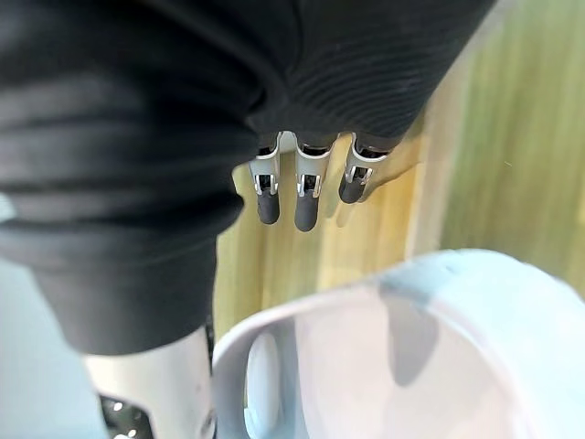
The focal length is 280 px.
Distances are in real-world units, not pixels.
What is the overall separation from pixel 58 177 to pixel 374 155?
0.100 metres

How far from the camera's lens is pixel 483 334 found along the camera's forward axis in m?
0.102

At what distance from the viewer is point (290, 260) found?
0.249m

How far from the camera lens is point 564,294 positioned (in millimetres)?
113

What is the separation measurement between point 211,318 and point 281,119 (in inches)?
2.10

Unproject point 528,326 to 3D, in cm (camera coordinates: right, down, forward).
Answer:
(9.3, 3.7, 10.4)

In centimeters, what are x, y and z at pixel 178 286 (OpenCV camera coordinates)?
(-2.1, 1.1, 5.3)

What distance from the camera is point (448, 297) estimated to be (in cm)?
11.0

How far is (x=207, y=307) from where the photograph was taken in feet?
0.203

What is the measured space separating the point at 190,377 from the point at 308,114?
69 mm

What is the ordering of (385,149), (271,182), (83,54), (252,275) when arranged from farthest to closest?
(252,275)
(271,182)
(385,149)
(83,54)

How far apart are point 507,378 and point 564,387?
0.063ft

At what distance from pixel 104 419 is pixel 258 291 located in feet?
0.866

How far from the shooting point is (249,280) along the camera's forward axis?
12.47 inches

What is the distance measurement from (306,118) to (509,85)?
146mm

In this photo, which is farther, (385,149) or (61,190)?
(385,149)

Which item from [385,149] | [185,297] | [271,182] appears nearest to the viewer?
[185,297]

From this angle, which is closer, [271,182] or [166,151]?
[166,151]

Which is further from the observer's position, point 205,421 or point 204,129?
point 205,421

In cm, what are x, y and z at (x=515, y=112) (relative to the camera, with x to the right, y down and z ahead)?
(12.8, -6.5, 15.1)

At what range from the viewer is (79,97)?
0.118 feet

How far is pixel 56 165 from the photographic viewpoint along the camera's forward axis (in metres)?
0.039

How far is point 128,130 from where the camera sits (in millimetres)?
39
